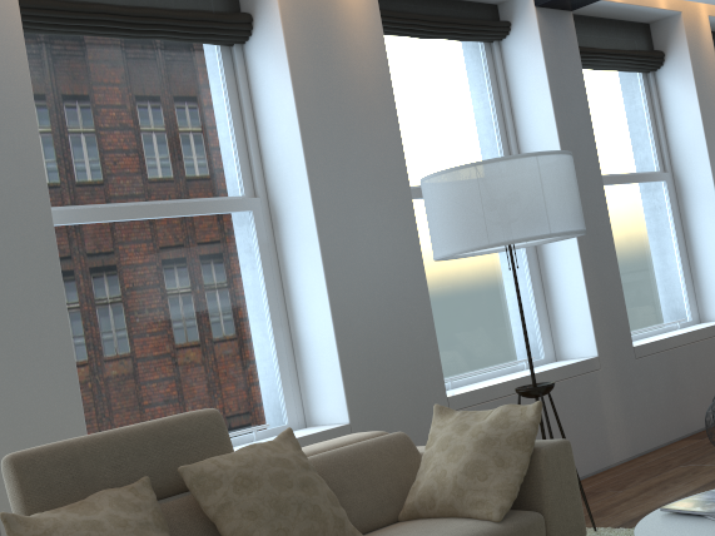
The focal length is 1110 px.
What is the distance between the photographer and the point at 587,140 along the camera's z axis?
704 centimetres

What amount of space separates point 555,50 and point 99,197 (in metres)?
3.23

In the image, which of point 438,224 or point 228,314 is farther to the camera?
point 228,314

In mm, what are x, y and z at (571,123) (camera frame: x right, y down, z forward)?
(1357, -917, 6947)

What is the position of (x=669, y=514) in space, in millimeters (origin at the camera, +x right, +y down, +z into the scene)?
(958, 757, 3365)

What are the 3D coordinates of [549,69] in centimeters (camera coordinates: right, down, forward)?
(120, -124, 687)

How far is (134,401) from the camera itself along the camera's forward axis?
498 cm

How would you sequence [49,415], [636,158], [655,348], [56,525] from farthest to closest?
[636,158]
[655,348]
[49,415]
[56,525]

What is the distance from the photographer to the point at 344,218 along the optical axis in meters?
5.52

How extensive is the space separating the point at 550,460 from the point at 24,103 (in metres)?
2.46

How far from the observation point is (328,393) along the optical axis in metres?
5.44

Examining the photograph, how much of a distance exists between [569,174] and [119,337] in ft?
6.87

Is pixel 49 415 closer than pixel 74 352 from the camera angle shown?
Yes

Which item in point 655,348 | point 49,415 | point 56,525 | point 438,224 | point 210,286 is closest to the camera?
point 56,525

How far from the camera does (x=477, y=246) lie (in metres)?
4.65

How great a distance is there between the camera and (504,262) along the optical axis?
22.4ft

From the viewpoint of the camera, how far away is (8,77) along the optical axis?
4.44m

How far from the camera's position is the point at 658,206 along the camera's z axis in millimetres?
8115

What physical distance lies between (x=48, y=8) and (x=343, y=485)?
2.41 m

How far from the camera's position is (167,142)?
5.34 metres

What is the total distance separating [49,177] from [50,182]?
22 mm

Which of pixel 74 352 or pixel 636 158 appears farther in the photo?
pixel 636 158

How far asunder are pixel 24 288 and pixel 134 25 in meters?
1.45
